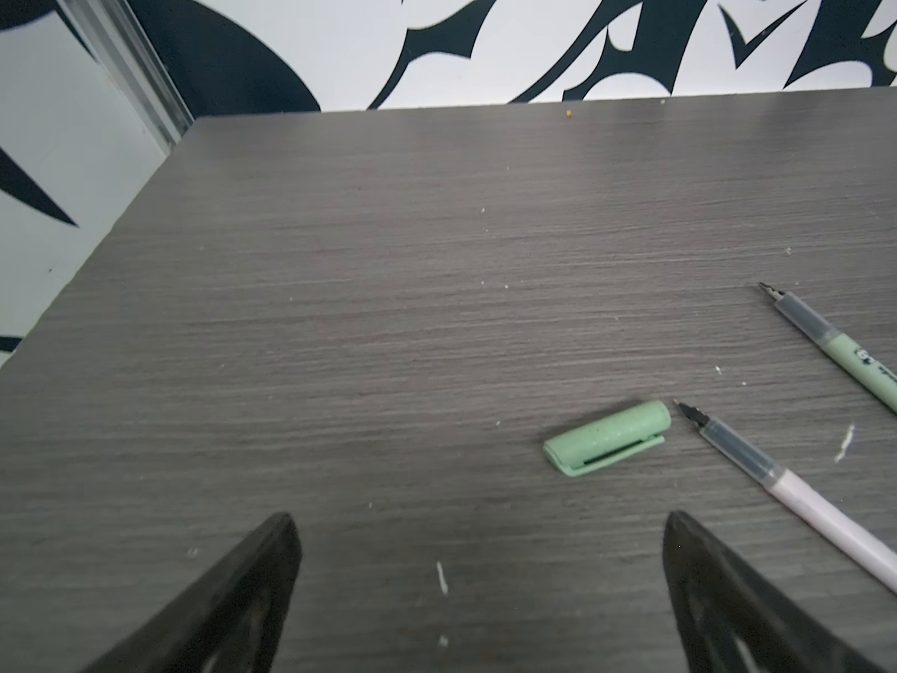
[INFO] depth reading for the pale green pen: 17.6 cm.
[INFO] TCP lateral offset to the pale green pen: 19.8 cm to the right.
